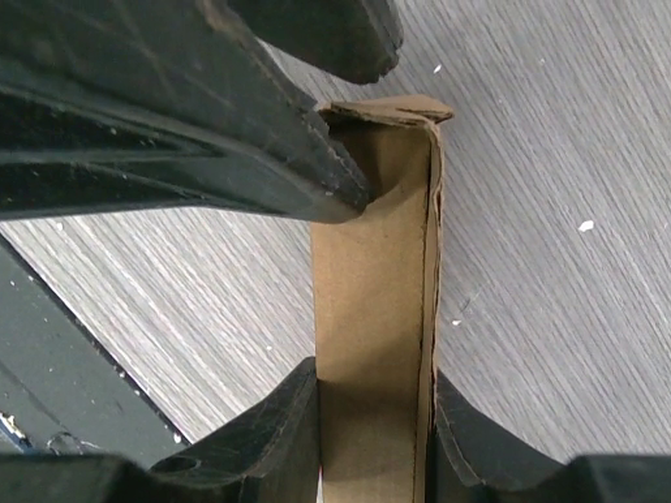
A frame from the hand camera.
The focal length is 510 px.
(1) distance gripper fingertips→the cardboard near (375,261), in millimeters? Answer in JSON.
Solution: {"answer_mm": 49}
